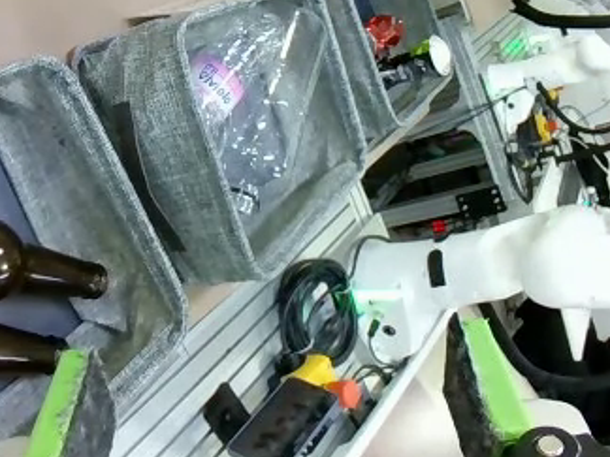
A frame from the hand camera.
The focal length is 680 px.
Input: I want to know how far point x=554, y=106 is from the camera.
Output: 232.3 cm
Input: From where the camera sits, does point x=302, y=418 lie nearer than point x=115, y=185? True or false?
Output: false
Input: Guess how far point x=603, y=93 is from the lens.
Output: 286.1 cm
Input: Along the viewing direction, how far away is point x=417, y=409?
Output: 109.1 cm
Input: Which is more close to camera, point x=10, y=369 or point x=554, y=232?
Output: point x=10, y=369
Input: How far does point x=603, y=93 sit from point x=115, y=185?
Output: 288.9 cm
Input: Kindly provide the distance between point x=417, y=409 and point x=302, y=418.
Output: 37.9 cm
